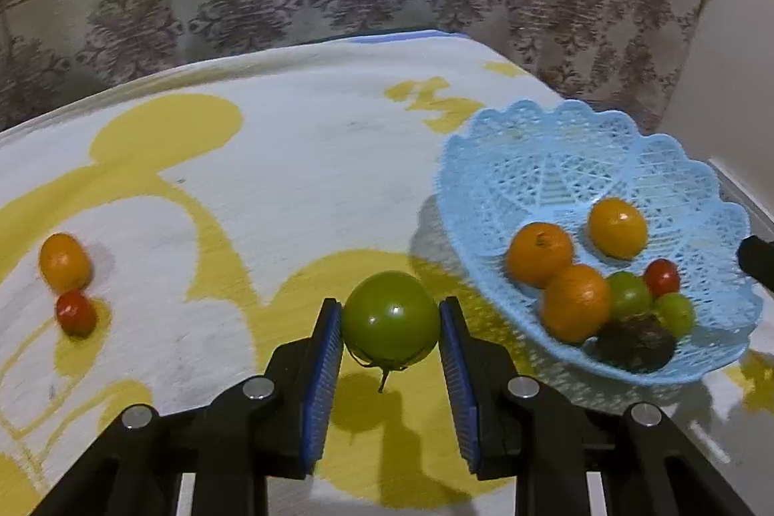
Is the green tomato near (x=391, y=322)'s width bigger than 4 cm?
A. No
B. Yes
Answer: A. No
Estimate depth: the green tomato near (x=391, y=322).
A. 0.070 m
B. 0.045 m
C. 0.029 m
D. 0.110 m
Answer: D. 0.110 m
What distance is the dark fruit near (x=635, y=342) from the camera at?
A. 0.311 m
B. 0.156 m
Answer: B. 0.156 m
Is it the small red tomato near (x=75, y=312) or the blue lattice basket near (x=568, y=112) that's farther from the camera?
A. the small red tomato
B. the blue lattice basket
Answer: B. the blue lattice basket
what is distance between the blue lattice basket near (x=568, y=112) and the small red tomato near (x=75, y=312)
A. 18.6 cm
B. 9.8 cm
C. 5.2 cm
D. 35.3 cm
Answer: D. 35.3 cm
